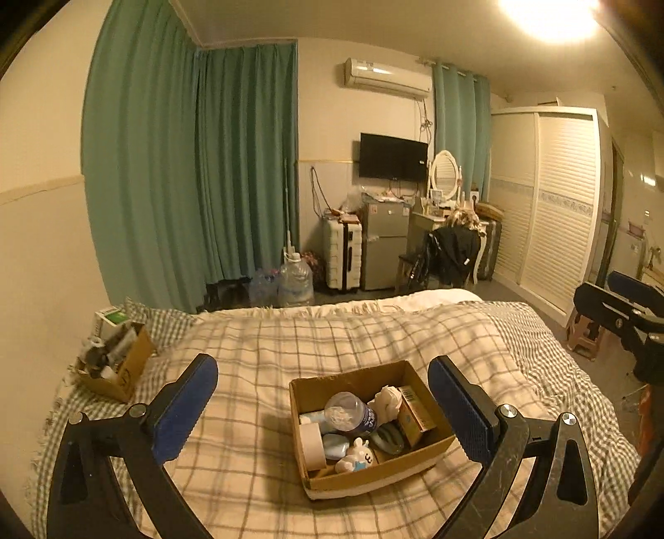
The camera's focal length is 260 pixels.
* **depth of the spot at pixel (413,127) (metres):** 2.12
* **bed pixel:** (373,331)
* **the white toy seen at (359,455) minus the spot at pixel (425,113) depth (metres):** -1.76
